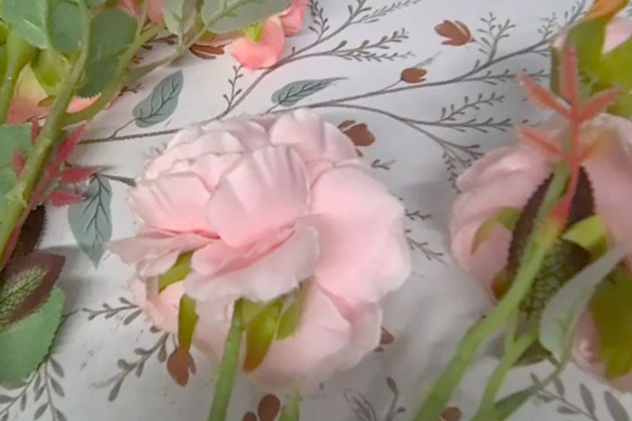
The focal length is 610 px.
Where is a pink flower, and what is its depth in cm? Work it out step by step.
Position in the image: (257, 198)
Edge pixels: (146, 168), (378, 305)
Apparent span = √((378 − 146)² + (305 − 168)²) = 269 px
Actual span ≈ 6.8 cm
Depth = focal length × actual span ÷ apparent span = 610 × 6.8 ÷ 269 = 15.4 cm
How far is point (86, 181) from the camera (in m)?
0.215
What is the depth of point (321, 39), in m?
0.260
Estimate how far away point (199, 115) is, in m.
0.233
